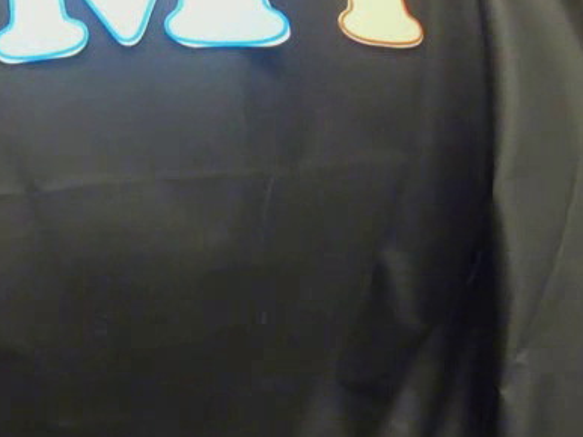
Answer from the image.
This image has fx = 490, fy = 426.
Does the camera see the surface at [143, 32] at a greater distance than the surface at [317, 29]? No
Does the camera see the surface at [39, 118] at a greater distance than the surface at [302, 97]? No
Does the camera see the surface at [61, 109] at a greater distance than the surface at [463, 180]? No
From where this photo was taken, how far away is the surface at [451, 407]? 86.0 cm
